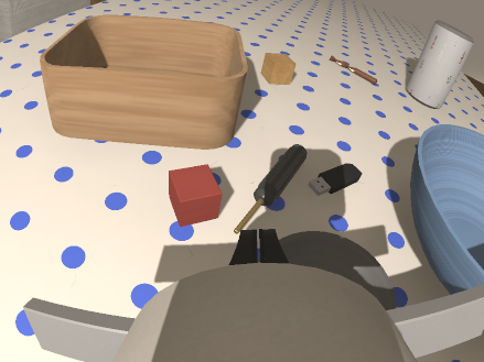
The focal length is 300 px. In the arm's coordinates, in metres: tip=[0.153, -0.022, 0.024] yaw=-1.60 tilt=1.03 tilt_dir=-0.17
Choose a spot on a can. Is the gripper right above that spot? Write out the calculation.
Can: at (439, 65)
Where the gripper would land if lowered vertically: (242, 272)
Gap right in the picture ≈ 0.259 m
Gap up in the picture ≈ 0.263 m
Picture right, in the arm's axes = (cos(yaw), sin(yaw)) = (cos(-1.60), sin(-1.60)) = (-0.029, -1.000)
Picture up, in the arm's axes = (-sin(yaw), cos(yaw)) = (1.000, -0.029)
Move = gap right × picture right + gap up × picture up = 0.259 × (-0.029, -1.000) + 0.263 × (1.000, -0.029) = (0.255, -0.267) m
Goal = tip + move = (0.153, -0.022) + (0.255, -0.267) = (0.408, -0.289) m
Distance to move = √(0.255² + (-0.267)²) = 0.369 m
Lined up (within 0.02 m)? 0.369 ≥ 0.02, so no
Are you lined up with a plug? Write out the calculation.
Plug: at (335, 179)
Where the gripper would land if lowered vertically: (242, 272)
Gap right in the picture ≈ 0.069 m
Gap up in the picture ≈ 0.076 m
Picture right, in the arm's axes = (cos(yaw), sin(yaw)) = (cos(-1.60), sin(-1.60)) = (-0.029, -1.000)
Picture up, in the arm's axes = (-sin(yaw), cos(yaw)) = (1.000, -0.029)
Move = gap right × picture right + gap up × picture up = 0.069 × (-0.029, -1.000) + 0.076 × (1.000, -0.029) = (0.074, -0.071) m
Goal = tip + move = (0.153, -0.022) + (0.074, -0.071) = (0.227, -0.093) m
Distance to move = √(0.074² + (-0.071)²) = 0.103 m
Lined up (within 0.02 m)? 0.103 ≥ 0.02, so no
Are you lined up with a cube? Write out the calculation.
Cube: at (194, 195)
Where the gripper would land if lowered vertically: (242, 272)
Gap right in the picture ≈ -0.030 m
Gap up in the picture ≈ 0.031 m
Picture right, in the arm's axes = (cos(yaw), sin(yaw)) = (cos(-1.60), sin(-1.60)) = (-0.029, -1.000)
Picture up, in the arm's axes = (-sin(yaw), cos(yaw)) = (1.000, -0.029)
Move = gap right × picture right + gap up × picture up = -0.030 × (-0.029, -1.000) + 0.031 × (1.000, -0.029) = (0.032, 0.029) m
Goal = tip + move = (0.153, -0.022) + (0.032, 0.029) = (0.185, 0.007) m
Distance to move = √(0.032² + 0.029²) = 0.043 m
Lined up (within 0.02 m)? 0.043 ≥ 0.02, so no
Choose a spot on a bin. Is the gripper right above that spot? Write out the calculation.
Bin: at (144, 94)
Where the gripper would land if lowered vertically: (242, 272)
Gap right in the picture ≈ -0.075 m
Gap up in the picture ≈ 0.093 m
Picture right, in the arm's axes = (cos(yaw), sin(yaw)) = (cos(-1.60), sin(-1.60)) = (-0.029, -1.000)
Picture up, in the arm's axes = (-sin(yaw), cos(yaw)) = (1.000, -0.029)
Move = gap right × picture right + gap up × picture up = -0.075 × (-0.029, -1.000) + 0.093 × (1.000, -0.029) = (0.095, 0.072) m
Goal = tip + move = (0.153, -0.022) + (0.095, 0.072) = (0.248, 0.050) m
Distance to move = √(0.095² + 0.072²) = 0.119 m
Lined up (within 0.02 m)? 0.119 ≥ 0.02, so no
